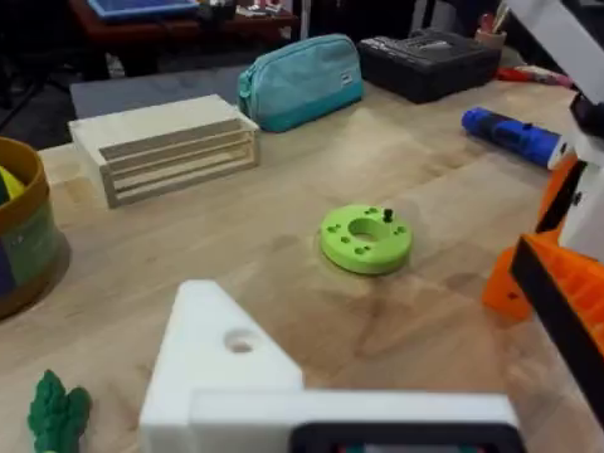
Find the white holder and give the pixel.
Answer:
[219, 356]

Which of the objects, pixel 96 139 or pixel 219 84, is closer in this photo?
pixel 96 139

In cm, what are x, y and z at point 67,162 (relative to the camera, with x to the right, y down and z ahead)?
(-27.7, -7.5, 54.2)

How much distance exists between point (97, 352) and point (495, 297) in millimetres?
321

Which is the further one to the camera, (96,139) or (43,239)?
(96,139)

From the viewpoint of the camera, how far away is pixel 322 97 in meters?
0.677

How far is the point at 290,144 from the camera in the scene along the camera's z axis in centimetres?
61.6

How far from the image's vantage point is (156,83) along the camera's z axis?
145.6 cm

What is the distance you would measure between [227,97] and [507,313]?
46.71 inches

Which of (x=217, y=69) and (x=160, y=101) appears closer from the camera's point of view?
(x=160, y=101)

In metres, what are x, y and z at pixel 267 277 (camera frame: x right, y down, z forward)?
(-0.031, 0.046, 0.409)

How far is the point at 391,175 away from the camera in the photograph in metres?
0.569

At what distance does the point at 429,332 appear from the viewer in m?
0.372

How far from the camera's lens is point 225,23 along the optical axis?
1.444 m

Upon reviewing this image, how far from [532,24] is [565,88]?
71.9cm

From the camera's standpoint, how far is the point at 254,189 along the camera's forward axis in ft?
1.716

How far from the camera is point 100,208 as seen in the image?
1.561 ft

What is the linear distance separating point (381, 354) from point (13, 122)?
2578mm
